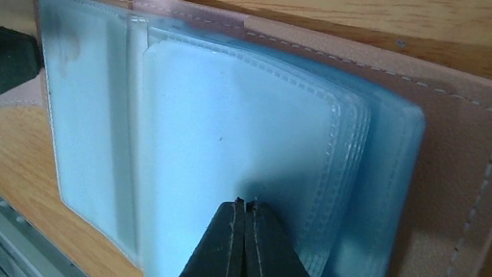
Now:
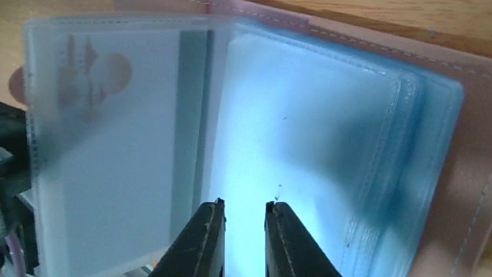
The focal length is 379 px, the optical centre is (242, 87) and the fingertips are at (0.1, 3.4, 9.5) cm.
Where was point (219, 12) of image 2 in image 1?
[144, 12]
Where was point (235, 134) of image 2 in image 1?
[166, 160]
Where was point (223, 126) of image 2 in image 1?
[150, 151]
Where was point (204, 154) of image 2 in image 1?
[136, 184]
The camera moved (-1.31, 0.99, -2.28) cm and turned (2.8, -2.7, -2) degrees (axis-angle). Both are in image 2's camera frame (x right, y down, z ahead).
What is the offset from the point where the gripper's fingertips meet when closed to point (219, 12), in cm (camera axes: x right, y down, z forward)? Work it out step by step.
In image 1: (144, 12)
Lens distortion: small
Without the rotation = (144, 12) rotated by (-2.8, 2.7, 2) degrees = (166, 29)
Parallax in x = 166 - 219 = -53 px
Pixels from centre = 166 - 242 = -76 px
Depth = (focal length · move right - pixels from centre · move ahead) / parallax = (379 · (-1.31) - (-76) · (-2.28)) / (-53) = (-496.49 - 173.28) / (-53) = -669.77 / (-53) = 12.6 cm
Right of the camera = (x - centre x) · depth / focal length = (219 - 242) · 12.6 / 379 = -0.8 cm
Down from the camera = (y - centre y) · depth / focal length = (12 - 87) · 12.6 / 379 = -2.5 cm
Offset = (right, down, depth) - fingertips = (-0.8, -2.5, 12.6) - (0.1, 3.4, 9.5) = (-0.9, -5.9, 3.1) cm
Would closing now pinch that exact spot? no
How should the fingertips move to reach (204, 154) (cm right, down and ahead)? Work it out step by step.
In image 1: (136, 184)
Lens distortion: small
Without the rotation = (136, 184) rotated by (-2.8, 2.7, 2) degrees = (150, 199)
Parallax in x = 150 - 204 = -54 px
Pixels from centre = 150 - 242 = -92 px
Depth = (focal length · move right - pixels from centre · move ahead) / parallax = (379 · (-1.31) - (-92) · (-2.28)) / (-54) = (-496.49 - 209.76) / (-54) = -706.25 / (-54) = 13.1 cm
Right of the camera = (x - centre x) · depth / focal length = (204 - 242) · 13.1 / 379 = -1.3 cm
Down from the camera = (y - centre y) · depth / focal length = (154 - 87) · 13.1 / 379 = 2.3 cm
Offset = (right, down, depth) - fingertips = (-1.3, 2.3, 13.1) - (0.1, 3.4, 9.5) = (-1.4, -1.1, 3.6) cm
Would closing now pinch that exact spot? no
